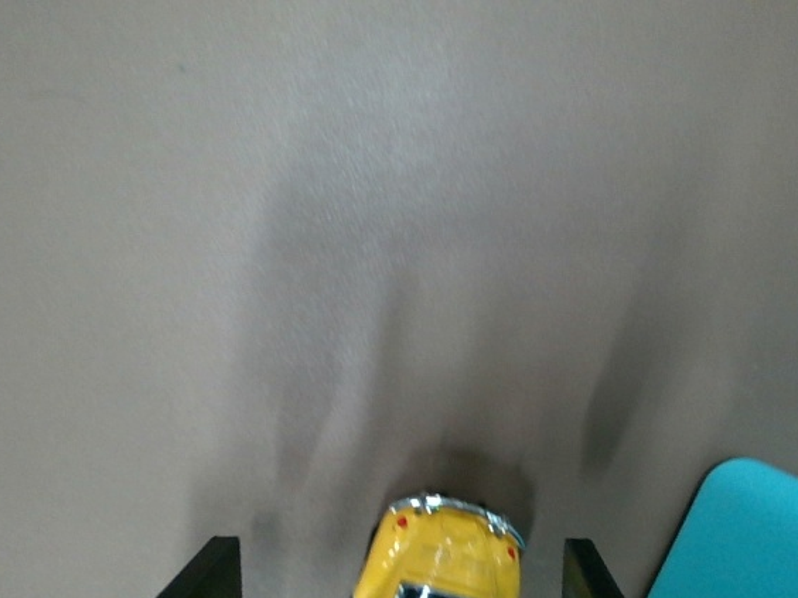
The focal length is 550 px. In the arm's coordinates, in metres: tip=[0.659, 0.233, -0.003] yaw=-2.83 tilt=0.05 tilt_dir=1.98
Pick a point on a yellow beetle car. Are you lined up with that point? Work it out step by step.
Yellow beetle car: pixel (436, 594)
Going straight down, the gripper lands at: (404, 552)
Gap right in the image ≈ 0.010 m
Gap up in the image ≈ 0.001 m
Image right, in the arm's axes = (cos(yaw), sin(yaw)) = (cos(-2.83), sin(-2.83)) = (-0.952, -0.307)
Image up, in the arm's axes = (-sin(yaw), cos(yaw)) = (0.307, -0.952)
Move = gap right × image right + gap up × image up = 0.010 × (-0.952, -0.307) + 0.001 × (0.307, -0.952) = (-0.009, -0.004) m
Target = tip + move = (0.659, 0.233) + (-0.009, -0.004) = (0.650, 0.229) m
Length of the move = √((-0.009)² + (-0.004)²) = 0.010 m
Lined up (within 0.02 m)? 0.010 < 0.02, so yes
